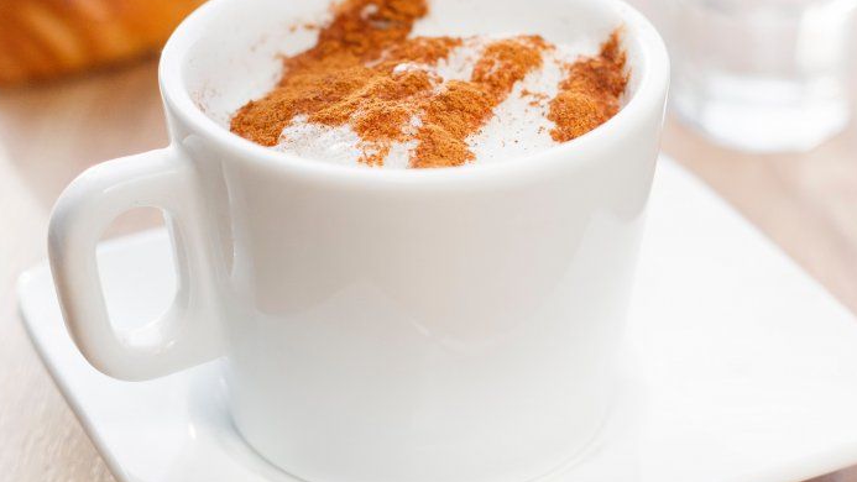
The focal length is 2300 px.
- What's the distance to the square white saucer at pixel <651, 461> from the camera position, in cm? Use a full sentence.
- Measured from the camera, the square white saucer at pixel <651, 461> is 38.0cm away.
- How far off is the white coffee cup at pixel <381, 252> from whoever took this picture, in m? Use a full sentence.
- The white coffee cup at pixel <381, 252> has a depth from the camera of 0.352m.
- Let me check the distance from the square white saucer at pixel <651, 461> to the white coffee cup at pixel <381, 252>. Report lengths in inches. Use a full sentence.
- The estimated distance from the white coffee cup at pixel <381, 252> to the square white saucer at pixel <651, 461> is 2.5in.
